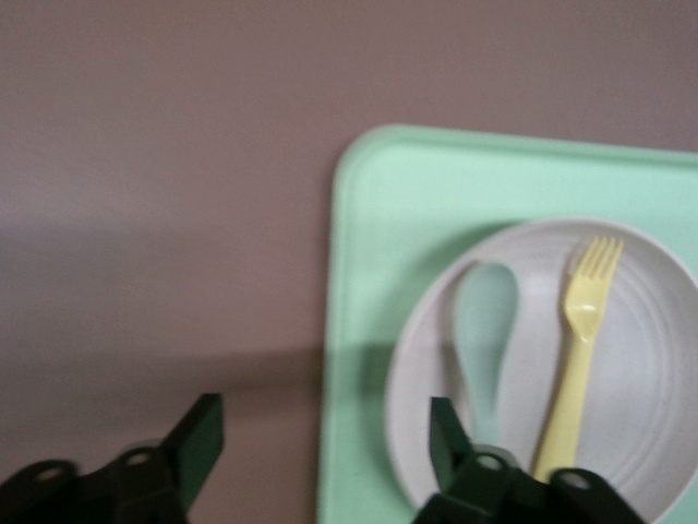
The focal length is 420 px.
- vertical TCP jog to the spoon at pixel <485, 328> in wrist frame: 2.2 cm up
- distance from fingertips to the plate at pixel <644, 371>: 20.8 cm
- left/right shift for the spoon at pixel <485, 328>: 8.5 cm right
